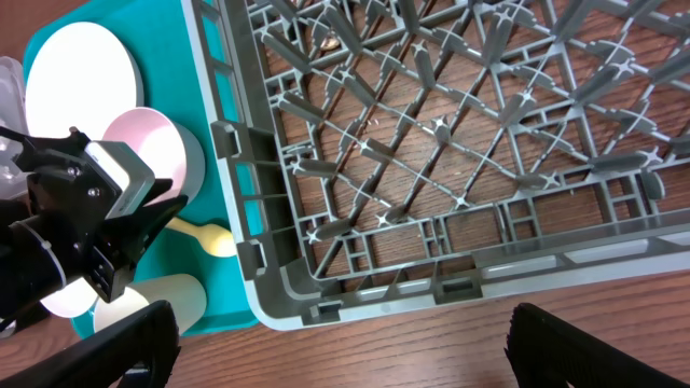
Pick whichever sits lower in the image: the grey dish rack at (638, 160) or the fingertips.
The fingertips are lower in the image.
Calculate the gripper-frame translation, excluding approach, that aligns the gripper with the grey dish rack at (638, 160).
Adjust 171 millimetres to the right and 5 millimetres up.
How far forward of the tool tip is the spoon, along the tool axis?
Looks like 253 millimetres.
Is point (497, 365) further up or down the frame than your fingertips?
In the frame, point (497, 365) appears further down.
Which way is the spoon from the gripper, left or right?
Left, no doubt.
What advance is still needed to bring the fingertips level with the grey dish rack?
About 120 millimetres.
